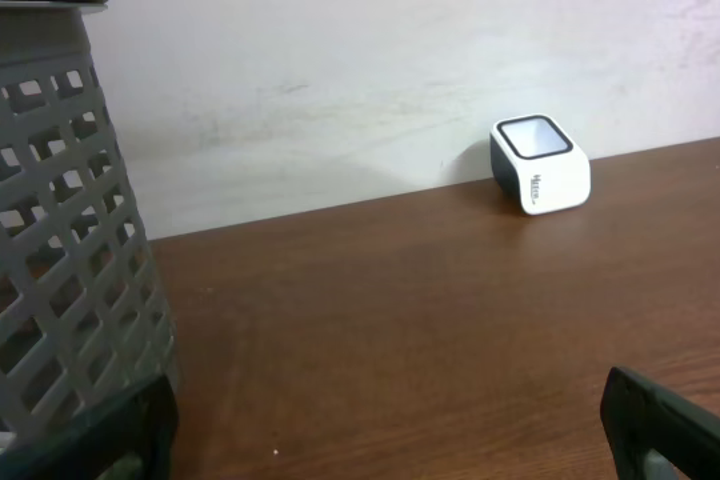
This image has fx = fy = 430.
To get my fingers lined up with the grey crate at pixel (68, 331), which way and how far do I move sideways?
Compared with the fingertips, the grey crate at pixel (68, 331) sits off to the side by 16.4 cm to the left.

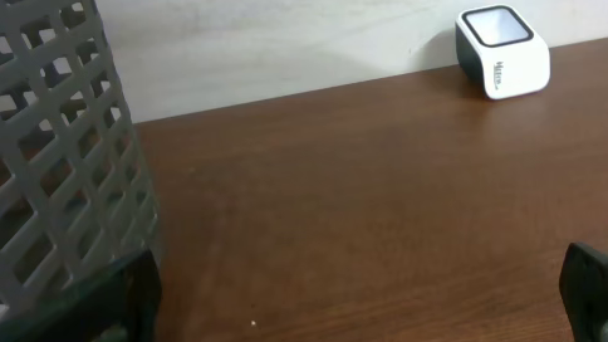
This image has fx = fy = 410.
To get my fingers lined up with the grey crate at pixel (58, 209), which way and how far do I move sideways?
Compared with the fingertips, the grey crate at pixel (58, 209) sits off to the side by 16.4 cm to the left.

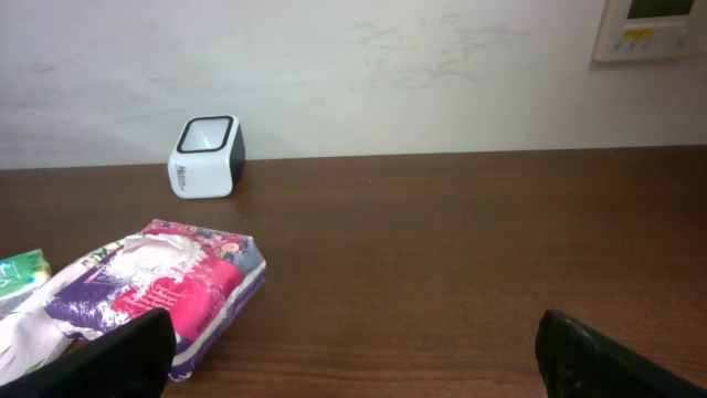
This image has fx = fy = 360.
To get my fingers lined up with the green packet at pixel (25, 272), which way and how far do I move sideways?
Compared with the fingertips, the green packet at pixel (25, 272) sits off to the side by 29.8 cm to the left.

